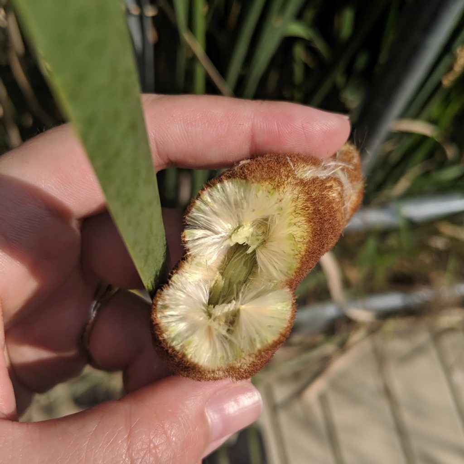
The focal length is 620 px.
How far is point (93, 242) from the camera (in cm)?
23.1
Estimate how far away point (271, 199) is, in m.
0.153
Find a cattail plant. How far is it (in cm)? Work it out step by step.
Pixel: (250, 261)
Edges: (176, 370), (346, 143)
Apparent size = sqrt((346 - 176)^2 + (370 - 143)^2) = 284 px
Physical size: about 7.0 cm
Distance = focal length * physical size / apparent size = 620 * 7.0 / 284 = 15.3 cm
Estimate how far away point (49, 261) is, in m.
0.210
